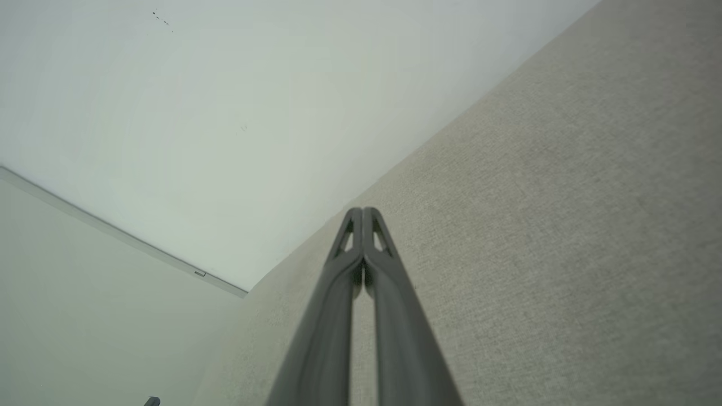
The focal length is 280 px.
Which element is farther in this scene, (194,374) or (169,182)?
(194,374)

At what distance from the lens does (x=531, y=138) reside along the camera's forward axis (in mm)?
261

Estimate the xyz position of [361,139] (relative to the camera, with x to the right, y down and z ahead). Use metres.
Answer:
(0.003, -0.143, 0.654)

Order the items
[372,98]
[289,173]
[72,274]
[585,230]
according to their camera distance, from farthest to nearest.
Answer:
[72,274]
[289,173]
[372,98]
[585,230]

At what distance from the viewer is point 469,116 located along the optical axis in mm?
395

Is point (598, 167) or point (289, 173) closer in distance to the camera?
point (598, 167)

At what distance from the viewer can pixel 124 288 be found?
3.169 ft

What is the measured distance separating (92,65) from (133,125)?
0.153 m

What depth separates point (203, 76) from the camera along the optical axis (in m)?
0.602

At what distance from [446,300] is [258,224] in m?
0.745

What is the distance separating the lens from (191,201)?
2.736ft

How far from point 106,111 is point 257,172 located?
408 millimetres

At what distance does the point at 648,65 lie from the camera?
21.0 cm

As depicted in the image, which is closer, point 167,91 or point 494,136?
point 494,136

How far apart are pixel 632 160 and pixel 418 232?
0.183 metres

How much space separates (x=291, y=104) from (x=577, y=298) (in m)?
0.603

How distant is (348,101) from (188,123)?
406 mm

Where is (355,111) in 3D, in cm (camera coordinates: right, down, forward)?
(-1.0, -19.6, 61.6)

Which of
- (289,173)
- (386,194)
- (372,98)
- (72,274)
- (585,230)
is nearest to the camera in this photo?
(585,230)

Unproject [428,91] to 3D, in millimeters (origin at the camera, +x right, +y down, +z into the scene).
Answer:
(143, -226, 576)

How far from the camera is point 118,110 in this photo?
2.230 ft

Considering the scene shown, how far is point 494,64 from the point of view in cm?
53.3

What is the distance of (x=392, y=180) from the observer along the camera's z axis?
17.82 inches
